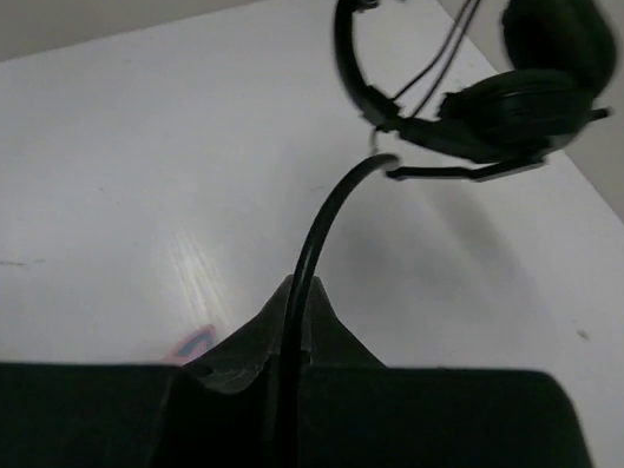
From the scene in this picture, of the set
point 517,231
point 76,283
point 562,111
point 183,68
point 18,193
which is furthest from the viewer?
point 183,68

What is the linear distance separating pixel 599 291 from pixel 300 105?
0.404 meters

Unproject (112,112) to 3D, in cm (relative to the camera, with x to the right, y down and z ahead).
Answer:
(-22.8, -13.9, 52.8)

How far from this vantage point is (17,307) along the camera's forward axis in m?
0.425

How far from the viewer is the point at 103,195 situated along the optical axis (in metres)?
0.483

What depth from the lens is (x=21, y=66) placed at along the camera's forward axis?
542 mm

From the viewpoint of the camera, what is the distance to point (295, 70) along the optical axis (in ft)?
1.933

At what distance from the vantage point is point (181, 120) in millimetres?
535

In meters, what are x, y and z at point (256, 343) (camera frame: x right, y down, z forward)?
(-0.011, 0.021, 0.089)

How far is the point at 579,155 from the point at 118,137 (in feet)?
1.809

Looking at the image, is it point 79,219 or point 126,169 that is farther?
point 126,169

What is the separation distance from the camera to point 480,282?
491 millimetres

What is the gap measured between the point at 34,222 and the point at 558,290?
1.806ft

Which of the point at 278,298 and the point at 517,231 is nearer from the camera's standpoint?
the point at 278,298

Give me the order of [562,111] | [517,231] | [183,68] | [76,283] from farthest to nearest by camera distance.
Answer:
[183,68] > [517,231] > [76,283] > [562,111]

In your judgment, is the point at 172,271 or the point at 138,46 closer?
the point at 172,271

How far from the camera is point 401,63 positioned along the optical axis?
0.619 m

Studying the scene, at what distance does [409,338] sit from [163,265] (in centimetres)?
25.3

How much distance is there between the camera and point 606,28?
0.922 ft

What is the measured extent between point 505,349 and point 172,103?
45.7cm

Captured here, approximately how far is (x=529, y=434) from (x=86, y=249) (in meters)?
0.487

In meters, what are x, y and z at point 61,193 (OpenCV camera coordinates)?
(-0.258, -0.041, 0.479)

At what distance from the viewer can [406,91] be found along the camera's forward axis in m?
0.594
